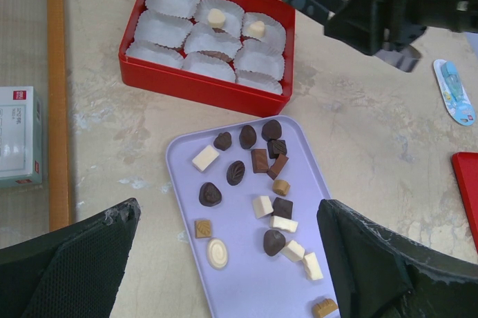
Compared with panning left, does panning the camera right carry less or more chance of the white carton near (x=7, y=130) blocking the middle of the view?
less
In a horizontally flipped, selfie-style version of this photo, is the red box near (x=153, y=76) on the right or left?
right
Trimming one side off the image so that the white carton near (x=7, y=130) is cut out, which side goes, the left or right?
left
